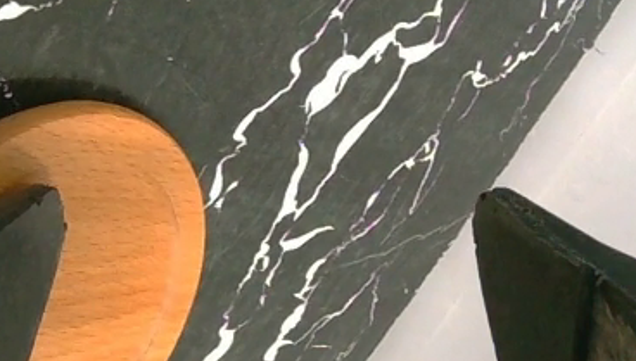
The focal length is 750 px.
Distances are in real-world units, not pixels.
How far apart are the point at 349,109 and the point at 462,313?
198 mm

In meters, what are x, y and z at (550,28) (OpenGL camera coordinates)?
(0.087, 0.057, -0.277)

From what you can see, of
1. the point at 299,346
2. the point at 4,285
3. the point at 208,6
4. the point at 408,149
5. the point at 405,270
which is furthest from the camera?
the point at 405,270

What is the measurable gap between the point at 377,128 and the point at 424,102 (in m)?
0.02

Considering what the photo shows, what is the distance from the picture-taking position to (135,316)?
0.18 meters

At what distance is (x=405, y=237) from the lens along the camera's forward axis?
12.13 inches

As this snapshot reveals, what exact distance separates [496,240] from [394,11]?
0.315 ft

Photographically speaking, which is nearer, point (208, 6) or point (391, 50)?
point (208, 6)

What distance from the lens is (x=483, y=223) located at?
0.15 meters

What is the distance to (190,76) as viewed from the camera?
0.18 metres

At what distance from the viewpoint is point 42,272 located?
143mm

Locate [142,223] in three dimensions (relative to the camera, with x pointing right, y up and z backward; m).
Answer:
(-0.040, -0.010, -0.173)

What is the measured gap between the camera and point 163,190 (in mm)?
174

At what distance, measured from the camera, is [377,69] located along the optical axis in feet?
0.73

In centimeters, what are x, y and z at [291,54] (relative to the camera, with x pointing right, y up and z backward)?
(-0.7, 3.3, -19.4)

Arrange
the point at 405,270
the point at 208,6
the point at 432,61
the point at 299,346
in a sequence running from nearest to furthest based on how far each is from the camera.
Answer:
the point at 208,6
the point at 432,61
the point at 299,346
the point at 405,270

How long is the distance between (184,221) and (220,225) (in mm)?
38

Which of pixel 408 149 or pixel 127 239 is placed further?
pixel 408 149

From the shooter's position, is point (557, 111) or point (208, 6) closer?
point (208, 6)

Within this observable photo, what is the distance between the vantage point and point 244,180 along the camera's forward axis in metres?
0.21

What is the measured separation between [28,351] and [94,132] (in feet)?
0.14

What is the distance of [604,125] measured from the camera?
1.151 ft

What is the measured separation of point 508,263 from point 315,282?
6.22 inches
